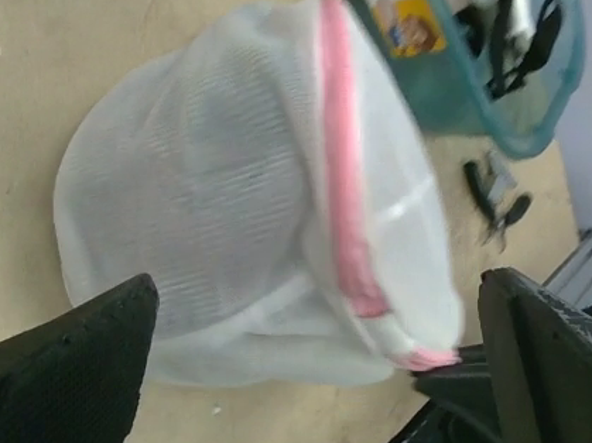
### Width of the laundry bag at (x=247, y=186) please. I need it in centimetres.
15.3 cm

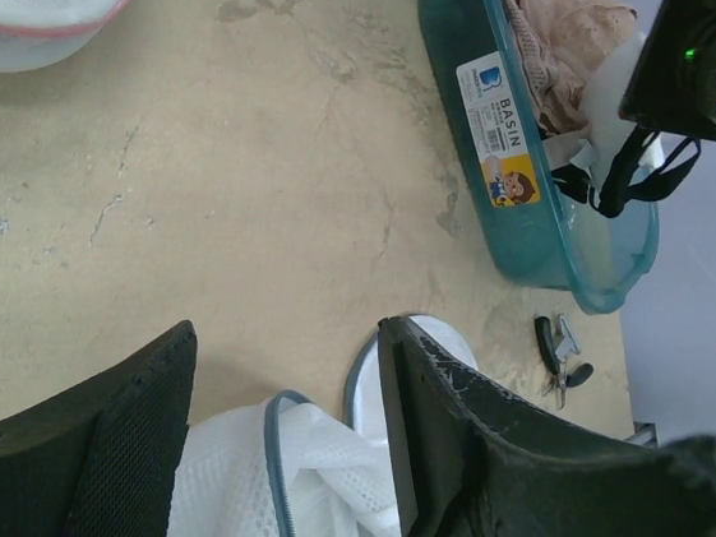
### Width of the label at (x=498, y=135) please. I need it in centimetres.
4.3 cm

